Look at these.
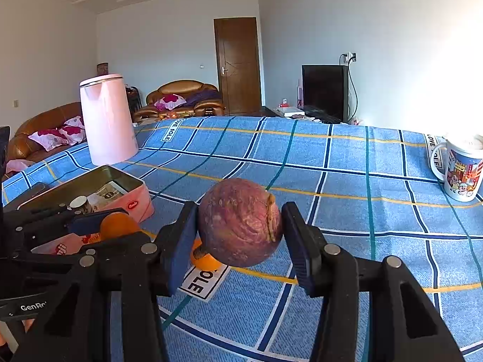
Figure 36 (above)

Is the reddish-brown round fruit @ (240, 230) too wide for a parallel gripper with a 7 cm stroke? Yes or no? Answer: No
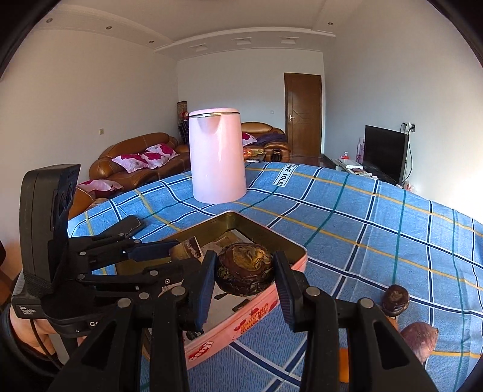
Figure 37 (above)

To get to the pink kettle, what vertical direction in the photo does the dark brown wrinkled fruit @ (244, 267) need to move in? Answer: up
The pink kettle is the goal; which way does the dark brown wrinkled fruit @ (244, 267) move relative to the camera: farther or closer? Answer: farther
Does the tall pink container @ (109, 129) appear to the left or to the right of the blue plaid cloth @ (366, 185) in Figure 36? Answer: left
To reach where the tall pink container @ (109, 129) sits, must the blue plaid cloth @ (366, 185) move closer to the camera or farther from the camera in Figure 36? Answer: farther
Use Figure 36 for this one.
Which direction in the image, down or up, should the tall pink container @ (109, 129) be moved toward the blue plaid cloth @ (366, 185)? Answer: down
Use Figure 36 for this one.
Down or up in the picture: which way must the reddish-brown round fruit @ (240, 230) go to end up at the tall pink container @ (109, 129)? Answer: up
